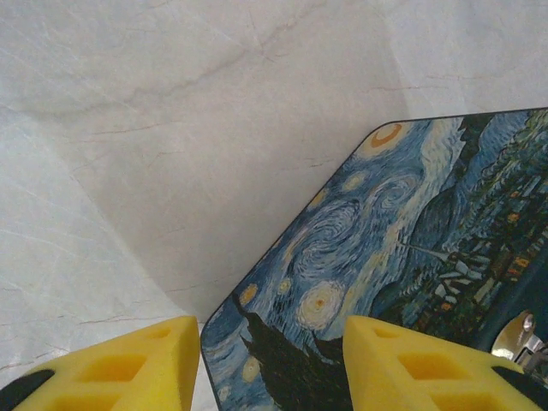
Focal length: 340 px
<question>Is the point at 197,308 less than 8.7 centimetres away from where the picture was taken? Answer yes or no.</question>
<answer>No.</answer>
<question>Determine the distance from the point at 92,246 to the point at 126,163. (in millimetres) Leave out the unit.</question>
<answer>45</answer>
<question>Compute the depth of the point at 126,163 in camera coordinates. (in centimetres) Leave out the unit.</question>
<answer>17</answer>
